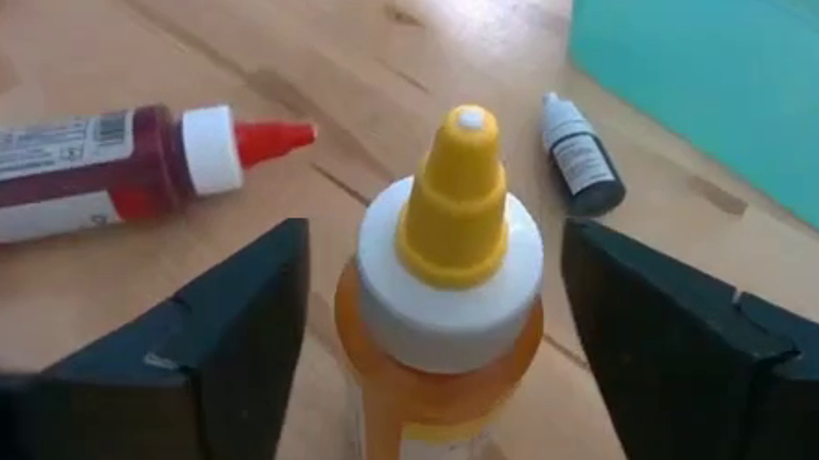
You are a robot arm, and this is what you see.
[request] Should a rope on the white cap seen at (207, 124) be pulled leftwards to centre it in the frame?
[reply] no
[request] If the right half of the photo were blacked out, could you still see the white cap seen at (207, 124)?
[reply] yes
